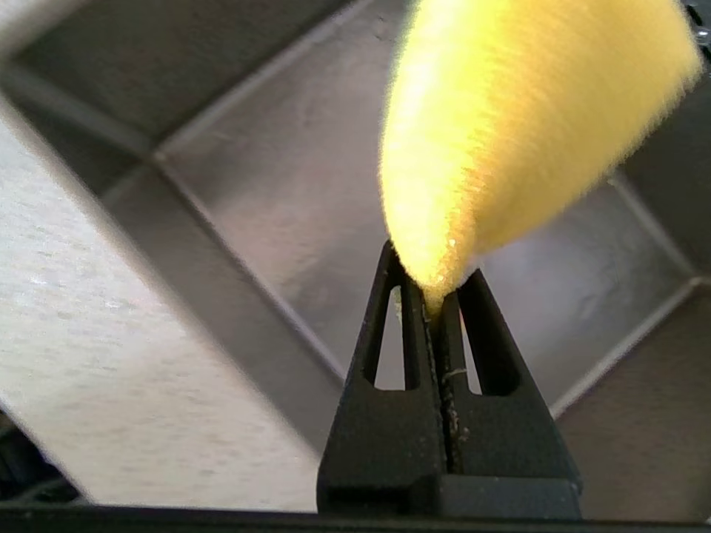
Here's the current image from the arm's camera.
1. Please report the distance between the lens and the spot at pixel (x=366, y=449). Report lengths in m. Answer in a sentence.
The depth of the spot at pixel (x=366, y=449) is 0.073 meters.
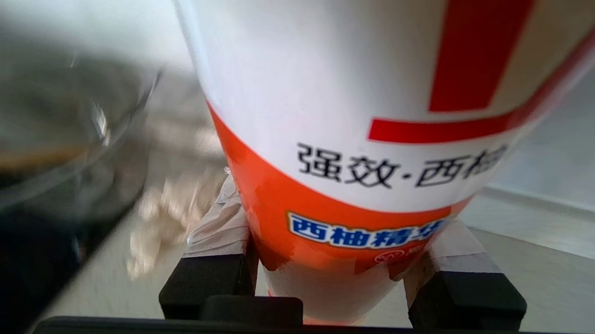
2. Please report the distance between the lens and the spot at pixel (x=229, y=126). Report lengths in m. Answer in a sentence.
The depth of the spot at pixel (x=229, y=126) is 0.060 meters.
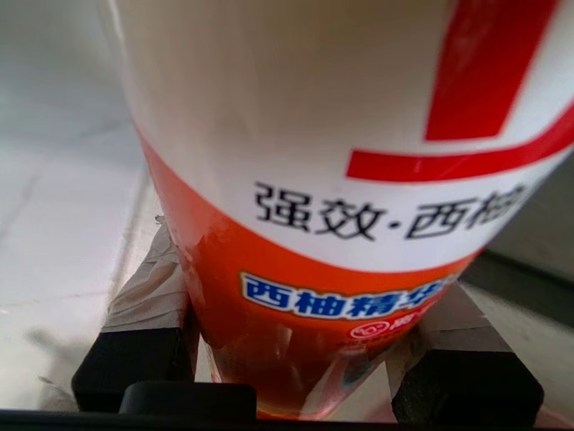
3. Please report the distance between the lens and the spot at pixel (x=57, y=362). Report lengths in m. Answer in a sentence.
The depth of the spot at pixel (x=57, y=362) is 0.465 meters.
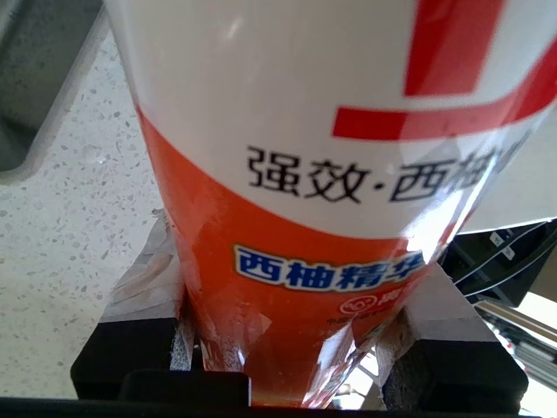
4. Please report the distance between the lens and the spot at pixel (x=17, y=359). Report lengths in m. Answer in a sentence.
The depth of the spot at pixel (x=17, y=359) is 0.215 meters.
